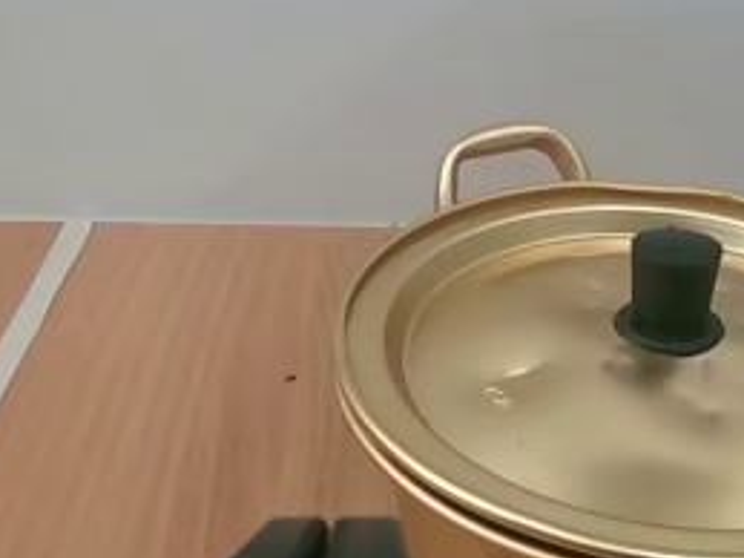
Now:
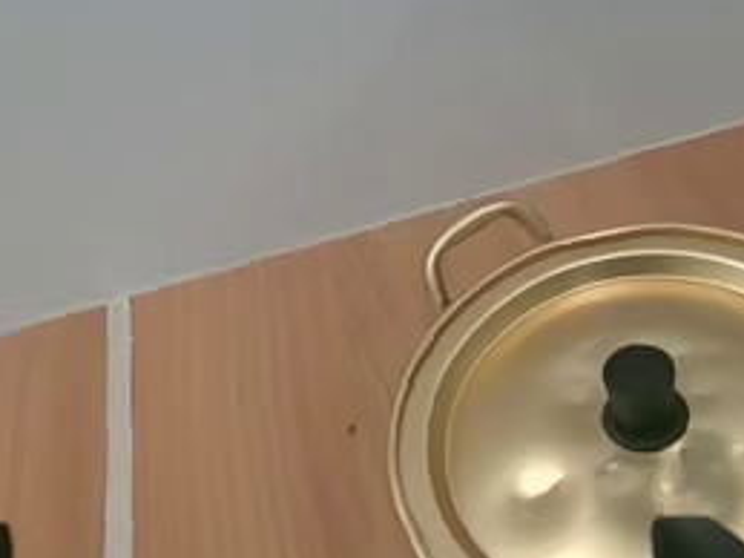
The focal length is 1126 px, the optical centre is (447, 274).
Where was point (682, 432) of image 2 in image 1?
[711, 346]
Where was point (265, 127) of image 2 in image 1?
[304, 59]
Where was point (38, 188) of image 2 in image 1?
[45, 49]
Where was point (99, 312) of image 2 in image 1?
[53, 225]
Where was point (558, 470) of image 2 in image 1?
[544, 355]
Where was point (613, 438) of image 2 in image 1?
[623, 333]
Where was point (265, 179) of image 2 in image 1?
[284, 124]
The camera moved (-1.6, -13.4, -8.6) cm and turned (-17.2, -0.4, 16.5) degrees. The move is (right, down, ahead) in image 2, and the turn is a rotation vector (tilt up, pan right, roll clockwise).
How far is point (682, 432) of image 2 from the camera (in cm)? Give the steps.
Same point in image 1: (711, 346)
Lens distortion: small
Corrected for the turn = (711, 346) rotated by (17.2, 0.4, -16.5) degrees = (689, -76)
Parallax in y = -76 - 432 = -508 px
Pixels from centre = -76 - 274 = -350 px
Depth = (focal length * move down - pixels from centre * move ahead) / parallax = (1126 * (-13.4) - (-350) * (-8.6)) / (-508) = (-15088.4 - 3010) / (-508) = -18098.4 / (-508) = 35.6 cm
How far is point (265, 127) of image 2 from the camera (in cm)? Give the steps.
Same point in image 1: (304, 59)
Lens distortion: small
Corrected for the turn = (304, 59) rotated by (17.2, 0.4, -16.5) degrees = (185, -263)
Parallax in y = -263 - 127 = -390 px
Pixels from centre = -263 - 274 = -537 px
Depth = (focal length * move down - pixels from centre * move ahead) / parallax = (1126 * (-13.4) - (-537) * (-8.6)) / (-390) = (-15088.4 - 4618.2) / (-390) = -19706.6 / (-390) = 50.5 cm
